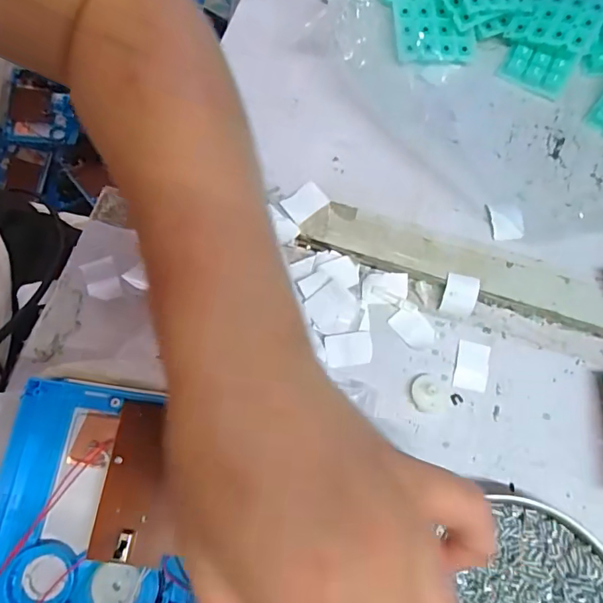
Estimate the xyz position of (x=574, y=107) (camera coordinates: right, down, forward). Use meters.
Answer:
(0.202, -0.144, 0.349)

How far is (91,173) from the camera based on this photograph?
0.88 metres

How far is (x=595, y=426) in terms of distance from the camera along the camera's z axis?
291mm

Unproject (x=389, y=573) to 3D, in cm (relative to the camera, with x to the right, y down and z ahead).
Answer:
(2.5, 7.6, 13.1)

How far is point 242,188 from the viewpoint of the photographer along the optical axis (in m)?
0.19

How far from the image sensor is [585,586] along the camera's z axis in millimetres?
244

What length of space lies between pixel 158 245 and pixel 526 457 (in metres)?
0.25

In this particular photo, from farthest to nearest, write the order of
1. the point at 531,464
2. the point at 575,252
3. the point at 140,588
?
the point at 575,252
the point at 531,464
the point at 140,588

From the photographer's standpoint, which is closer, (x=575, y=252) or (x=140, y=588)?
(x=140, y=588)

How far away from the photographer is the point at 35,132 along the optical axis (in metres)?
0.91

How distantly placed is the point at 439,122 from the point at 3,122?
94.5cm

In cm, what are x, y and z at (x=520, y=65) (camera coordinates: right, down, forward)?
(16.2, -17.5, 34.9)

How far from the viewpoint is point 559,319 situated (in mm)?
303

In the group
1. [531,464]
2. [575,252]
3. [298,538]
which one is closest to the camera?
[298,538]

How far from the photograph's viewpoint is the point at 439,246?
31.0 cm

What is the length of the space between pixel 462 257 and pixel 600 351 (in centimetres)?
10.6

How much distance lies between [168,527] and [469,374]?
195 mm

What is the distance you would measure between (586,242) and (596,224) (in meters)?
0.02

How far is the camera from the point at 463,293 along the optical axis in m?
0.30

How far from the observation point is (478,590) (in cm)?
24.7

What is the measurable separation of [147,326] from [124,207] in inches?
3.49

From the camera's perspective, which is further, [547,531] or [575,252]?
[575,252]

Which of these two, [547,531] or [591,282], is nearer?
[547,531]
